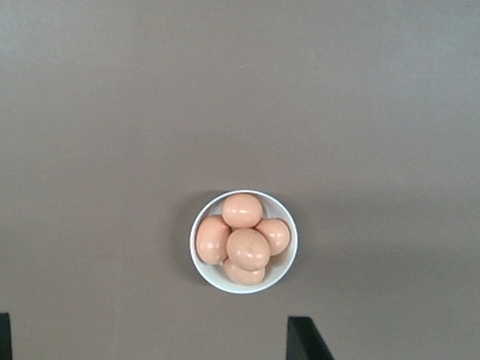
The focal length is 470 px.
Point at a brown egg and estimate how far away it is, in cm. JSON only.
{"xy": [274, 229], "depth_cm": 52.0}
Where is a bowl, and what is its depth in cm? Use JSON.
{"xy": [280, 263], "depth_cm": 53.2}
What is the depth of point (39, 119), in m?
0.54
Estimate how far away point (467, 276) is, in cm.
57.7
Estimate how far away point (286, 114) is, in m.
0.55
